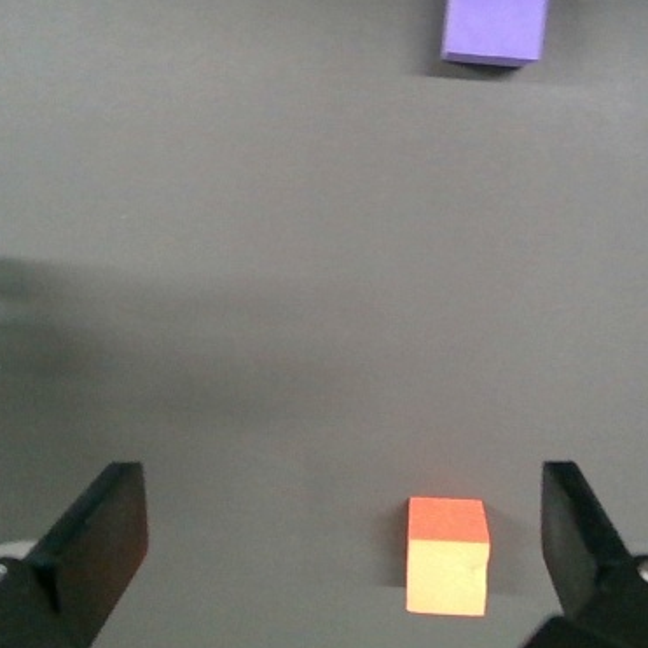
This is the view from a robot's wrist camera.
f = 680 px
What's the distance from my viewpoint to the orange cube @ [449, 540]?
Roughly 51.4 centimeters from the viewpoint.
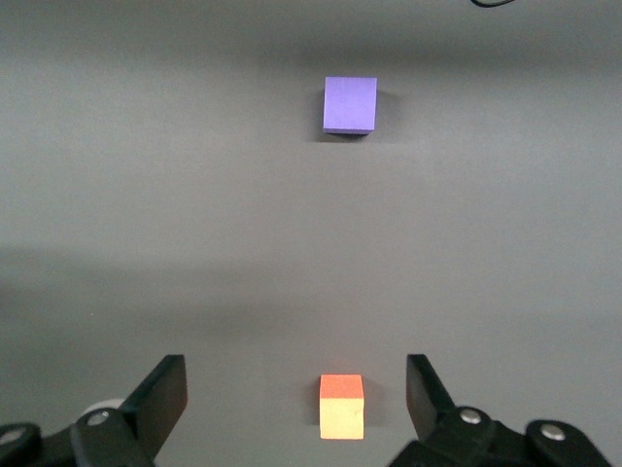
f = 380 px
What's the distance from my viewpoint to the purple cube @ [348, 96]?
Roughly 45.1 centimeters from the viewpoint.
